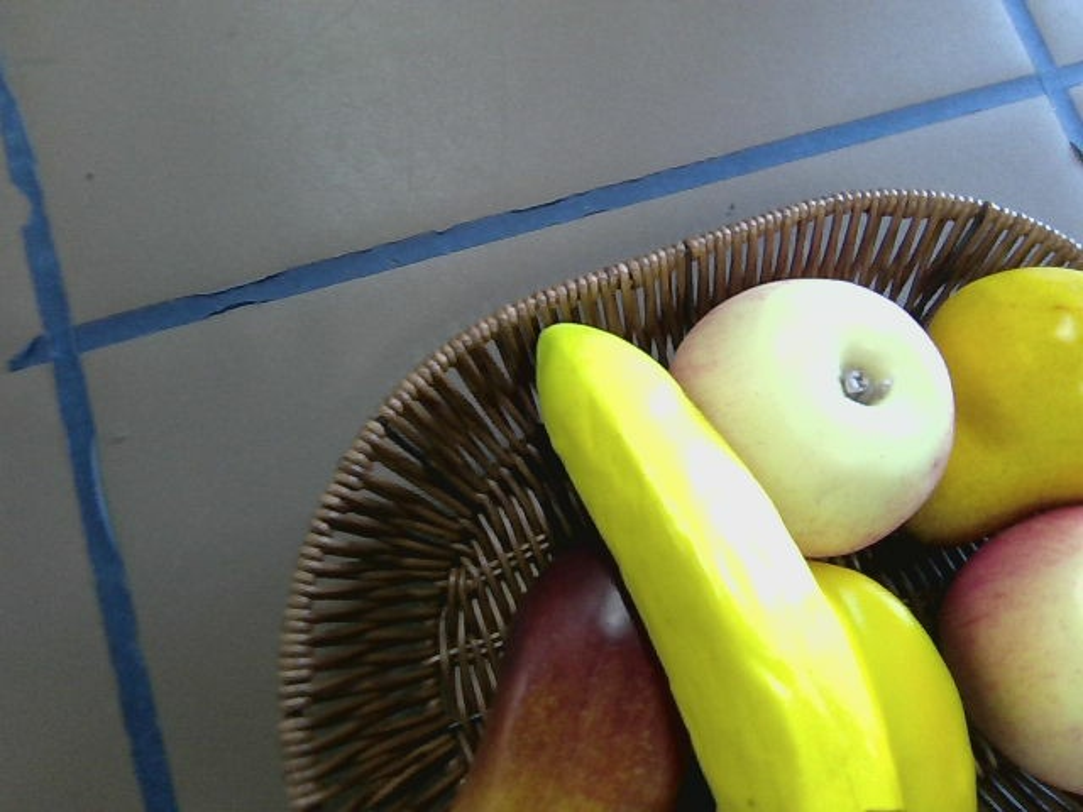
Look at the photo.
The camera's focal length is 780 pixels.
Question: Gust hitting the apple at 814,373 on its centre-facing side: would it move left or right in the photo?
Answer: right

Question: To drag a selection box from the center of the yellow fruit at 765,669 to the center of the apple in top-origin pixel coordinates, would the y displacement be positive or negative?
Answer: negative

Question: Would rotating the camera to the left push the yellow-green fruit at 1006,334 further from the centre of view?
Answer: yes

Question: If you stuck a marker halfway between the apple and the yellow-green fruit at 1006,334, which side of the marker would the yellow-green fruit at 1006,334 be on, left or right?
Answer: right

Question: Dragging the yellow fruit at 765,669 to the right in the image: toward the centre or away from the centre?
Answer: away from the centre

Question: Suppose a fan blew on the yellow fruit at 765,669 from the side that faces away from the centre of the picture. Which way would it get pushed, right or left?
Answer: left

